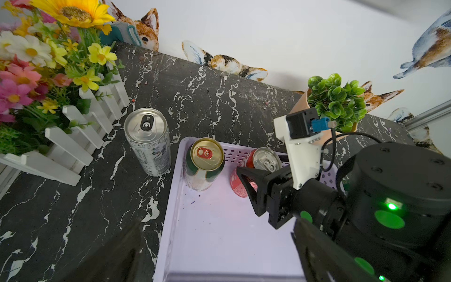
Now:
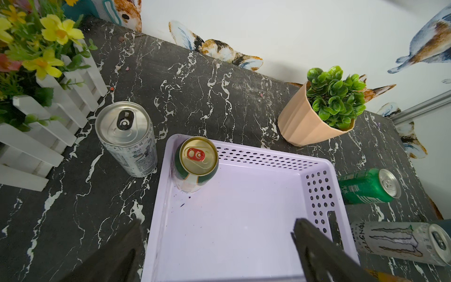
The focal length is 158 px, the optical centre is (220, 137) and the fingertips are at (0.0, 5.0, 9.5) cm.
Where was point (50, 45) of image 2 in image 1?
[92, 65]
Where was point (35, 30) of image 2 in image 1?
[83, 55]
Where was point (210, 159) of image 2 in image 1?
[217, 157]
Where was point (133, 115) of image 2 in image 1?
[153, 119]
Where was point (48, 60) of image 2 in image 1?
[89, 77]
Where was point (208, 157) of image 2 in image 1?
[215, 156]
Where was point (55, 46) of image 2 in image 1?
[95, 66]
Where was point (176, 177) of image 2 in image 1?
[187, 175]
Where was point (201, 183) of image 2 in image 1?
[209, 178]
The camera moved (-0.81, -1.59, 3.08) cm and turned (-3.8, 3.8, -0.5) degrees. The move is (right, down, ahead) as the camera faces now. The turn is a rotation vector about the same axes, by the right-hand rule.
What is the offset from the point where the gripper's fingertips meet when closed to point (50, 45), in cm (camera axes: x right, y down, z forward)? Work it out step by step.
In image 1: (92, 65)
Lens distortion: small
With the camera's turn undone = (92, 65) rotated by (3.8, -3.8, 0.5) degrees = (69, 46)
Shift in x = 69 − 50 = 19 px
Pixels from centre = 69 − 220 = -151 px
Depth = (focal length × move right − pixels from centre × move ahead) / shift = (158 × (-0.81) − (-151) × 3.08) / 19 = (-127.98 − (-465.08)) / 19 = 337.1 / 19 = 17.7 cm
Right of the camera ≈ -19.1 cm
Down from the camera ≈ -9.8 cm
Offset = (right, down, depth) − fingertips = (-19.1, -9.8, 17.7) − (0.0, 5.0, 9.5) = (-19.1, -14.8, 8.2) cm
Would the fingertips close on that exact spot? no
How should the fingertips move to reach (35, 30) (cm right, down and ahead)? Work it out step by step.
In image 1: (83, 55)
Lens distortion: small
With the camera's turn undone = (83, 55) rotated by (3.8, -3.8, 0.5) degrees = (58, 34)
Shift in x = 58 − 35 = 23 px
Pixels from centre = 58 − 220 = -162 px
Depth = (focal length × move right − pixels from centre × move ahead) / shift = (158 × (-0.81) − (-162) × 3.08) / 23 = (-127.98 − (-498.96)) / 23 = 370.98 / 23 = 16.1 cm
Right of the camera ≈ -19.0 cm
Down from the camera ≈ -10.3 cm
Offset = (right, down, depth) − fingertips = (-19.0, -10.3, 16.1) − (0.0, 5.0, 9.5) = (-19.0, -15.3, 6.6) cm
Would the fingertips close on that exact spot? no
